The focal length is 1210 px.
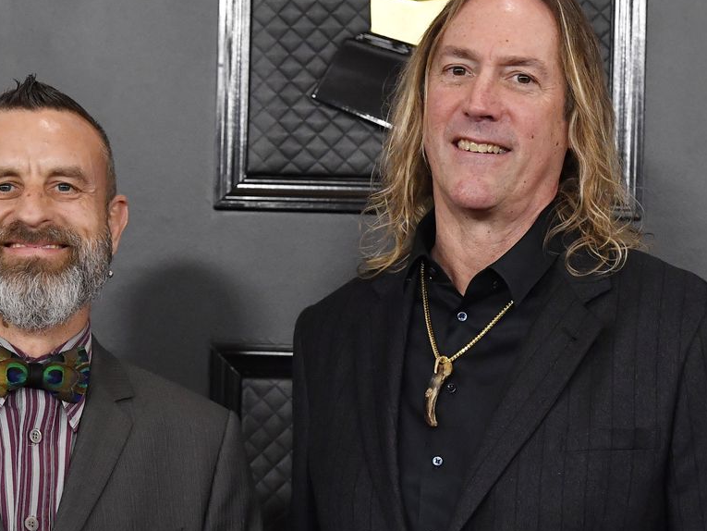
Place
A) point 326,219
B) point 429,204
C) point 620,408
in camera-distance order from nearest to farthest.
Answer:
point 620,408, point 429,204, point 326,219

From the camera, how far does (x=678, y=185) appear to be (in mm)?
2284

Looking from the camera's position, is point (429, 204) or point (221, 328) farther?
point (221, 328)

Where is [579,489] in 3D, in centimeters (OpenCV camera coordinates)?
(29, 29, 158)

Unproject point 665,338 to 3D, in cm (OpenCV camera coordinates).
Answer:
(41, 10, 162)

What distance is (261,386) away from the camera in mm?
2313

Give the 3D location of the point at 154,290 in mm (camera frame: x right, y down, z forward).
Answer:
(-379, 47, 2295)

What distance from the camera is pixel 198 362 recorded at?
2.30 m

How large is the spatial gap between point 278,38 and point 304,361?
0.69 metres

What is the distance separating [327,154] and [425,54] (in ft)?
1.50

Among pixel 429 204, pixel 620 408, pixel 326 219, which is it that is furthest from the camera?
pixel 326 219

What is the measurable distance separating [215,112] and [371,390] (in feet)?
2.49

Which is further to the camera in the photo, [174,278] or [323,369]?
[174,278]

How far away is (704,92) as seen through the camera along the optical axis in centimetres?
228

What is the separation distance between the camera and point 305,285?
7.56 ft

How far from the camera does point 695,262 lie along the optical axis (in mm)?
2291

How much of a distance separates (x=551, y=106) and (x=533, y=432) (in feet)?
1.50

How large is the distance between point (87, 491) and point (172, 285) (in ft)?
2.40

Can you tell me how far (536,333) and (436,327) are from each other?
6.8 inches

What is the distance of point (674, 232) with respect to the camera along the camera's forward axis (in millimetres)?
2291

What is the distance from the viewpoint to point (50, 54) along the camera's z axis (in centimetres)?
227

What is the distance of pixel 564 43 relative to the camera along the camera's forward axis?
68.1 inches

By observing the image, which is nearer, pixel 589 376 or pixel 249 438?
pixel 589 376
